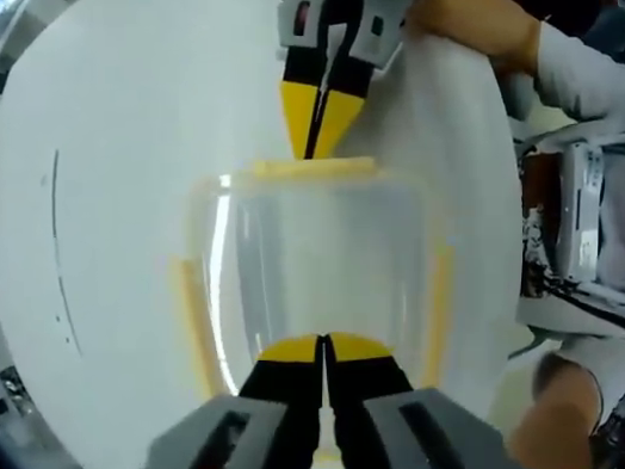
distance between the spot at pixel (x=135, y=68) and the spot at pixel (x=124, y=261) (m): 0.216
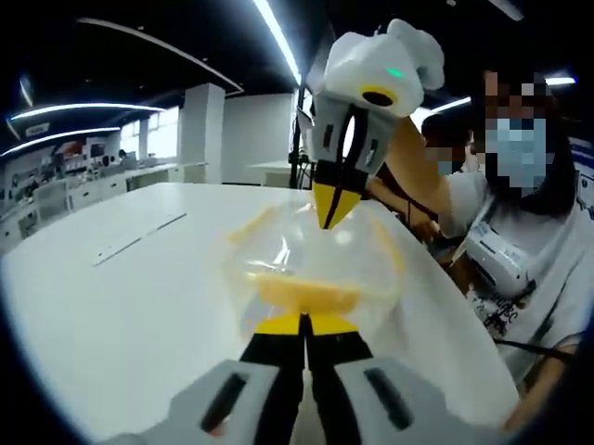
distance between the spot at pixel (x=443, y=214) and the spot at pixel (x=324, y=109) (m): 0.340
